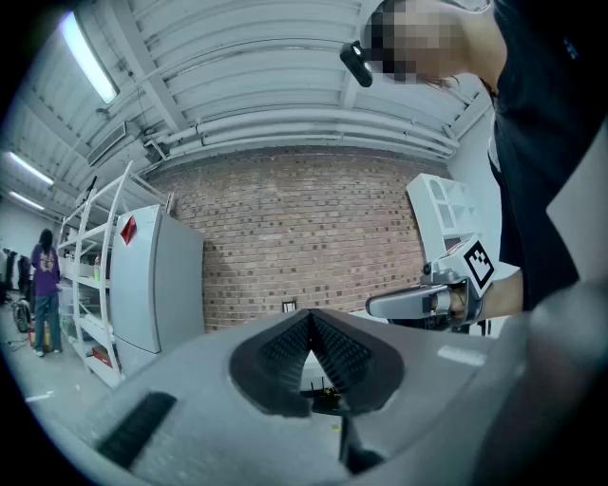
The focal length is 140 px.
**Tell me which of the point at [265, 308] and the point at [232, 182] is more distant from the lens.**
The point at [232, 182] is deeper.

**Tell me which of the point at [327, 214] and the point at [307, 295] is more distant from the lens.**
The point at [327, 214] is deeper.

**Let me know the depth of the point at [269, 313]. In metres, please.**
1.07 m, roughly.

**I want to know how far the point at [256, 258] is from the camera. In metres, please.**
The depth is 1.17 m.

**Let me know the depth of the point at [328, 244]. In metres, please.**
1.24 m from the camera.

